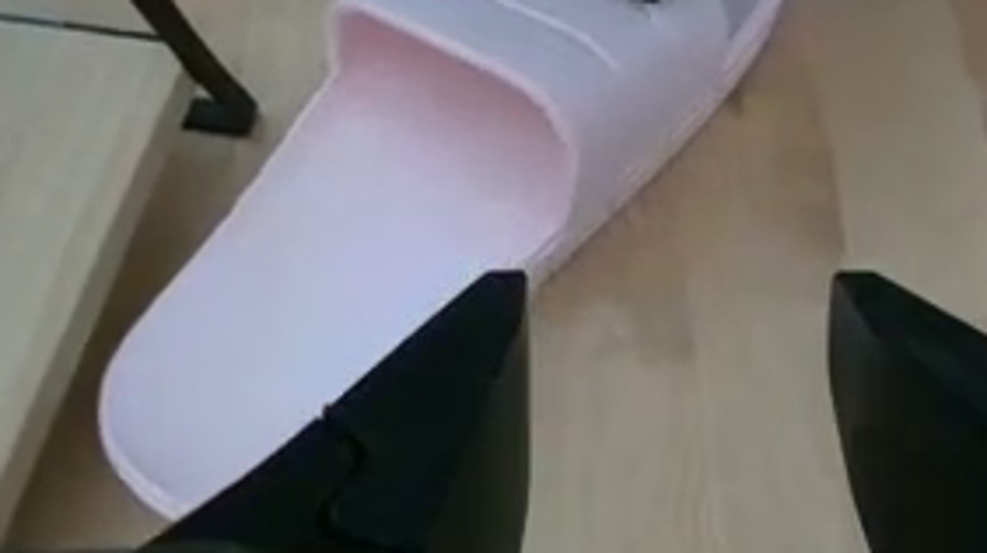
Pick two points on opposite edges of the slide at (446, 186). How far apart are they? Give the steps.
Real size ~ 9.1 cm
Edges: (329, 60), (533, 281)
Size in the image = sqrt((533 - 329)**2 + (281 - 60)**2) = 301 px
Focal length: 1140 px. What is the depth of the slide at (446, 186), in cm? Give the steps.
Depth = focal length * real size / size in the image = 1140 * 9.1 / 301 = 34.5 cm
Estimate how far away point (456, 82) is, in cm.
33.6
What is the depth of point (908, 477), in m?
0.085
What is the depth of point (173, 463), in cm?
29.3
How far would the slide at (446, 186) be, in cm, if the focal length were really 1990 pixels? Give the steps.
Depth = focal length * real size / size in the image = 1990 * 9.1 / 301 = 60.2 cm
